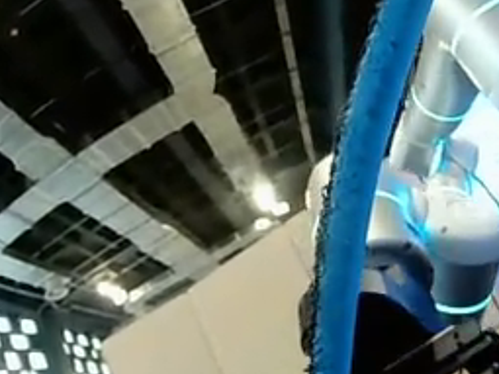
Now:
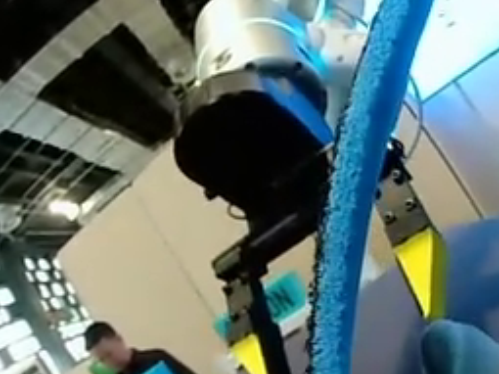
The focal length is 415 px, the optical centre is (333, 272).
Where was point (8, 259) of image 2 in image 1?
[49, 326]
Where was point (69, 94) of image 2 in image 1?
[133, 182]
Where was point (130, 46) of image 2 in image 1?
[197, 146]
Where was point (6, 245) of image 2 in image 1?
[49, 312]
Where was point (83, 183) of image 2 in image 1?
[134, 271]
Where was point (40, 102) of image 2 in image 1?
[104, 183]
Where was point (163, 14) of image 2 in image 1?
[232, 119]
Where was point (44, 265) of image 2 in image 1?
[82, 341]
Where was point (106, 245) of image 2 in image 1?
[153, 343]
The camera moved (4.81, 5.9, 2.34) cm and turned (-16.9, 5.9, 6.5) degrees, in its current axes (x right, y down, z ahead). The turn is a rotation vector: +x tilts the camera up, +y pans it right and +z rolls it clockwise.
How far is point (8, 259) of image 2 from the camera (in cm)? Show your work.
In image 1: (49, 326)
Lens distortion: too large to triangulate
Depth by eye ≈ 627.1 cm
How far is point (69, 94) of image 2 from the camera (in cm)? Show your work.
In image 1: (133, 182)
Lens distortion: too large to triangulate
Depth by eye ≈ 501.6 cm
